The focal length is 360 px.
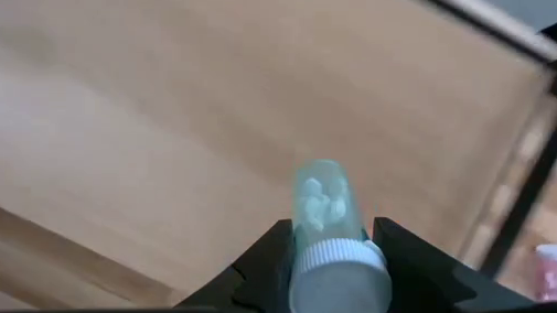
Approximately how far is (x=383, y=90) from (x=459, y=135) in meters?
0.048

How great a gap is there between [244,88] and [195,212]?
70 mm

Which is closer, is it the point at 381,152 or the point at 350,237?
the point at 350,237

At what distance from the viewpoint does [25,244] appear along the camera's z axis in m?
0.345

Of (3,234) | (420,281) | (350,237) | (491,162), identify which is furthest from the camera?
(3,234)

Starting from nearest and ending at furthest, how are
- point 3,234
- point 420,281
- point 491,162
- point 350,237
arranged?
point 420,281 → point 350,237 → point 491,162 → point 3,234

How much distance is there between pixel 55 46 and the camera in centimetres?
19.4

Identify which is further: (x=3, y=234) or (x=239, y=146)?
(x=3, y=234)

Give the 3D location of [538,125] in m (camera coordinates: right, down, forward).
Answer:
(0.144, -0.018, 0.188)

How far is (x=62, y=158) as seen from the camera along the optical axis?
195 mm

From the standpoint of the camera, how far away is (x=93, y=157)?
7.64 inches

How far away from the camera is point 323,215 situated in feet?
0.329

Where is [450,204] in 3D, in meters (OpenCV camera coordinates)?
(0.094, 0.026, 0.188)

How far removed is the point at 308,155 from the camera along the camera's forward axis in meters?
0.190

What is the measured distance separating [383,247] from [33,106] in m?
0.194

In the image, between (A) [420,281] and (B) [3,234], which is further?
(B) [3,234]

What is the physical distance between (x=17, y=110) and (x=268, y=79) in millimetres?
132

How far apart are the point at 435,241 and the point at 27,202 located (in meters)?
0.219

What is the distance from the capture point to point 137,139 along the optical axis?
19.3 centimetres

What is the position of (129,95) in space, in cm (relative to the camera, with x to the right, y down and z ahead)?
(-7.7, -3.2, 19.3)

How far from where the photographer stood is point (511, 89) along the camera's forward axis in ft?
0.613

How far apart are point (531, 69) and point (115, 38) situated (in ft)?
0.732

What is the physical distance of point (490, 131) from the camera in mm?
187
